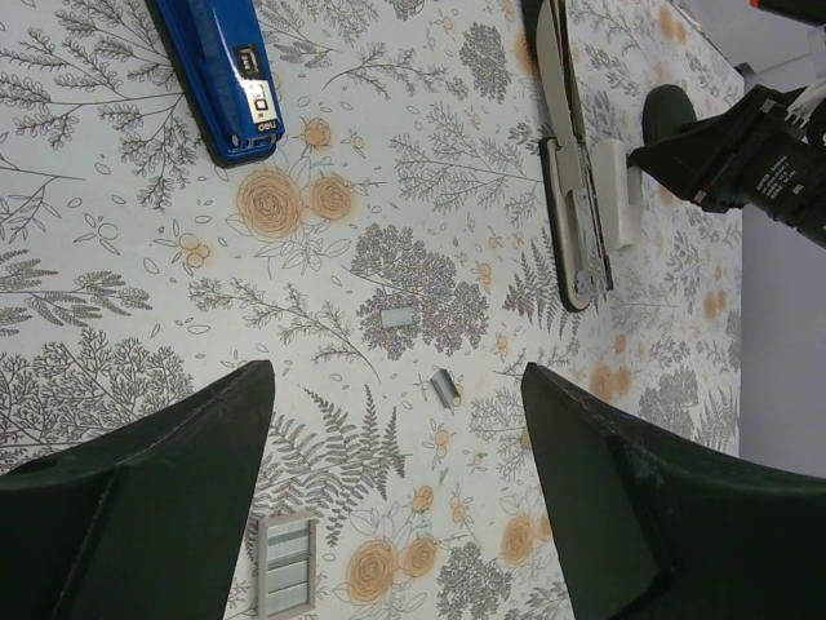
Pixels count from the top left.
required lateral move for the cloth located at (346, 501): left
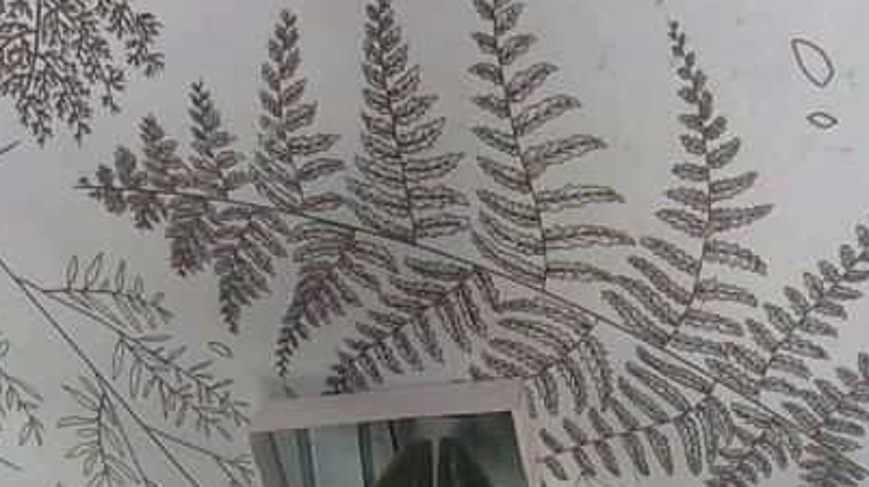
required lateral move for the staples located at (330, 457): left
